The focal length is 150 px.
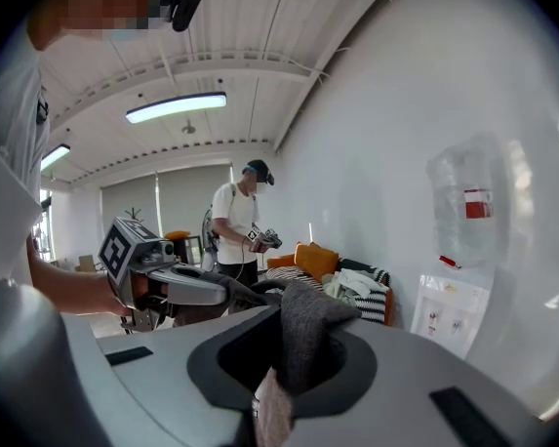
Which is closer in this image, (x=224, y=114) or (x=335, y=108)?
(x=335, y=108)

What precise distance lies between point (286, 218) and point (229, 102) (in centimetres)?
219.0

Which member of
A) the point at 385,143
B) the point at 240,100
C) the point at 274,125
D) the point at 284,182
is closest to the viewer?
the point at 385,143

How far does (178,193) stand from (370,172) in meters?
3.279

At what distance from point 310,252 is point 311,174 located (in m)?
1.025

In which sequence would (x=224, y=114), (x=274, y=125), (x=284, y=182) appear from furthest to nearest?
(x=284, y=182) → (x=274, y=125) → (x=224, y=114)

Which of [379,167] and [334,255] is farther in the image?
[334,255]

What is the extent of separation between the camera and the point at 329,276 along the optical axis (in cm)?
119.7

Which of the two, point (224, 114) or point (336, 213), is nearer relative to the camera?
point (336, 213)

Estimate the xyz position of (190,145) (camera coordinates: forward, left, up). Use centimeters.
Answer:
(252.9, 176.2, 155.0)

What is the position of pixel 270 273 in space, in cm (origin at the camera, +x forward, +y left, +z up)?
(202.9, 12.9, -71.8)

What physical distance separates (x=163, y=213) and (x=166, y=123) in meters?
1.727

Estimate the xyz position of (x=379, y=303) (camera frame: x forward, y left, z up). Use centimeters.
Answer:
(76.3, -65.4, -51.5)

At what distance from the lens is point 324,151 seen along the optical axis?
1.551m

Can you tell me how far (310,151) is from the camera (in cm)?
184.8

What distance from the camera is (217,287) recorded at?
0.169m

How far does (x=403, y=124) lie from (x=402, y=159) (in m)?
0.231

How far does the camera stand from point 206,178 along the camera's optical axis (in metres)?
2.855

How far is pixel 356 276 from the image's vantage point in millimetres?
898

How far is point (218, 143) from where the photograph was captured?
2707mm

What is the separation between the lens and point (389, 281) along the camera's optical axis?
87.3 centimetres

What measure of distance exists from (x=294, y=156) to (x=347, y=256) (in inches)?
72.07

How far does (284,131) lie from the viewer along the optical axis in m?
2.330
